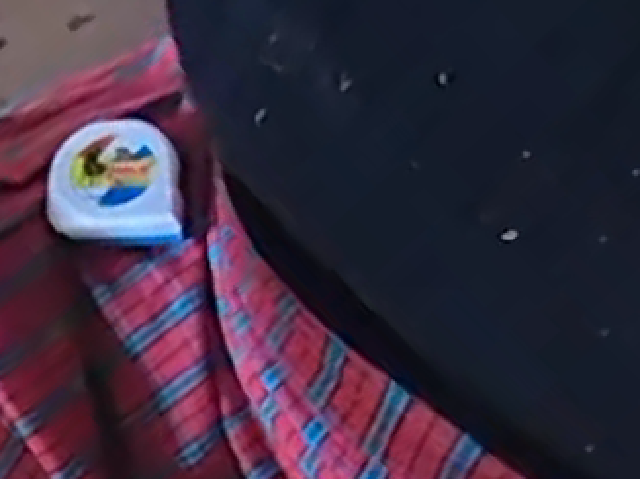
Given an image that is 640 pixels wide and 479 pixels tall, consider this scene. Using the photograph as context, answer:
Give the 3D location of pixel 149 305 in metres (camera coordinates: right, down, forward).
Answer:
(-0.066, 0.026, 0.495)

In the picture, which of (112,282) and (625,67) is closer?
(625,67)

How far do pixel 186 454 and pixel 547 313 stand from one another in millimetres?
251

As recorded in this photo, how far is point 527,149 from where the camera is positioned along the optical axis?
255 mm

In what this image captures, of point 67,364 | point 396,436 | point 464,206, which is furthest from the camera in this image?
point 67,364

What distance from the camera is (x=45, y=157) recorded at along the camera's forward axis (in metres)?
0.528

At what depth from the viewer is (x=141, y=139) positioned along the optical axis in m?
0.511

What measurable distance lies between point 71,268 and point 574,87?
30.5 centimetres

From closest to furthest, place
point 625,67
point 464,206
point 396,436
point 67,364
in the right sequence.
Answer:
point 625,67, point 464,206, point 396,436, point 67,364

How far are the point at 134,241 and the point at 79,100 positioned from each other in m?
0.092

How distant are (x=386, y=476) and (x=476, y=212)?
170 millimetres

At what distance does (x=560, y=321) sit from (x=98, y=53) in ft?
2.633

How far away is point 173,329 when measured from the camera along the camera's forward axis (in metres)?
0.495

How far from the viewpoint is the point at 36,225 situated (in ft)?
1.669

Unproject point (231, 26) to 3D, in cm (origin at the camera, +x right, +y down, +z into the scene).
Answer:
(-2.0, -4.8, 29.0)

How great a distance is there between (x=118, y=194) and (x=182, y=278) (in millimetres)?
42

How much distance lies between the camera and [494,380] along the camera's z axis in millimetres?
302

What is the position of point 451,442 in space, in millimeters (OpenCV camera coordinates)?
(40, 62, 392)

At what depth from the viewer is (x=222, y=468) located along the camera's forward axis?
496mm

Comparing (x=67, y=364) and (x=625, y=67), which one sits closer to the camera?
(x=625, y=67)

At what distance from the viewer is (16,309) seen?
0.487 metres

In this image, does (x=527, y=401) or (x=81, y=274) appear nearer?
(x=527, y=401)

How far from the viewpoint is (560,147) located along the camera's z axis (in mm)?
251
